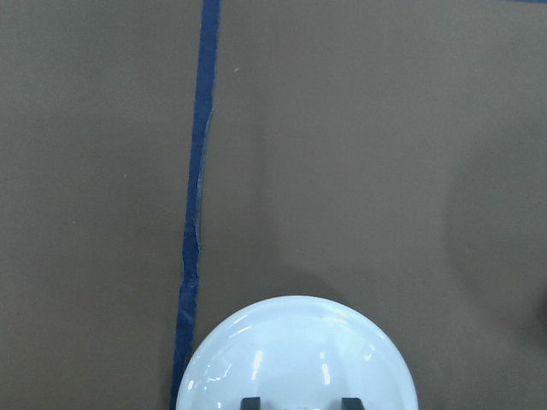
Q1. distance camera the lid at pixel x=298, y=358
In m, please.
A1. approximately 0.172 m

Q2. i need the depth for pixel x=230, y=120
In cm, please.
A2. approximately 20.3 cm

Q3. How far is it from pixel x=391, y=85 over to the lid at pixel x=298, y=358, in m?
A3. approximately 0.140 m

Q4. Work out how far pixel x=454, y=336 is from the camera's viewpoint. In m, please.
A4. approximately 0.199 m

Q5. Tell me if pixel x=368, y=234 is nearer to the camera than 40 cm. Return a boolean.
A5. true

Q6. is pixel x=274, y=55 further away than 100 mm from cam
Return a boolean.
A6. true

